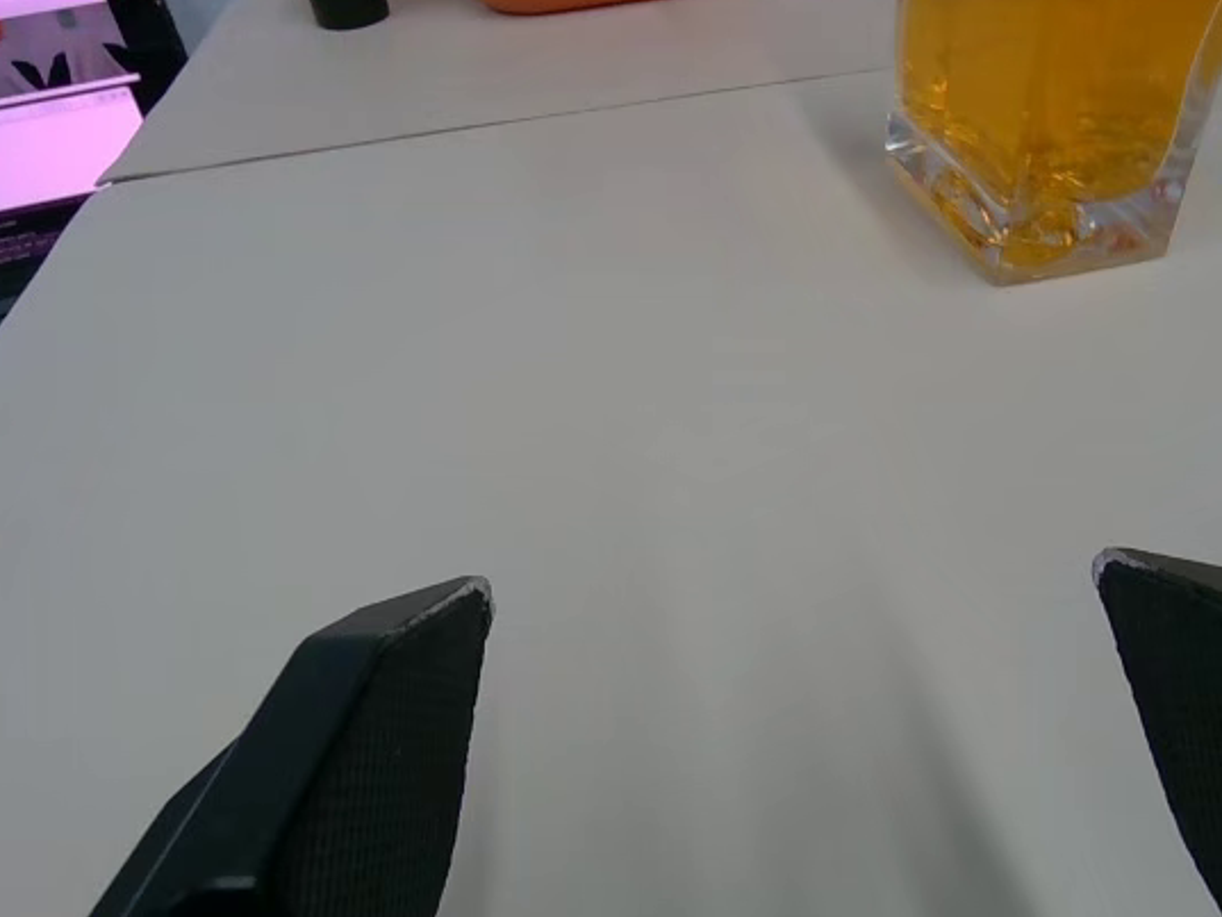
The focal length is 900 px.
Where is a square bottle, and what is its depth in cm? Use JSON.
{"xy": [1052, 103], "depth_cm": 22.3}
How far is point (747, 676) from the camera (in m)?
0.167
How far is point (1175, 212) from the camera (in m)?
0.250
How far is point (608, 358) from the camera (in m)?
0.247
